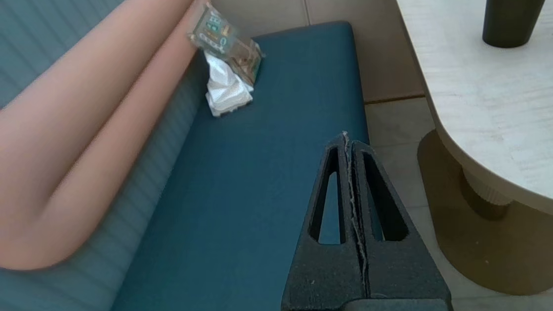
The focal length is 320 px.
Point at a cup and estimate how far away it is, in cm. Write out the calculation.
Position in the image: (513, 10)
Endpoints: (486, 7), (539, 14)
Size in pixels = √((539 − 486)² + (14 − 7)²) = 53 px
True size ≈ 6.6 cm
Depth = focal length × true size ÷ size in pixels = 320 × 6.6 ÷ 53 = 39.8 cm
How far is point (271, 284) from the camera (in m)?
0.590
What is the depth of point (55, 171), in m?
0.513
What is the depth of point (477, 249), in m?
1.038
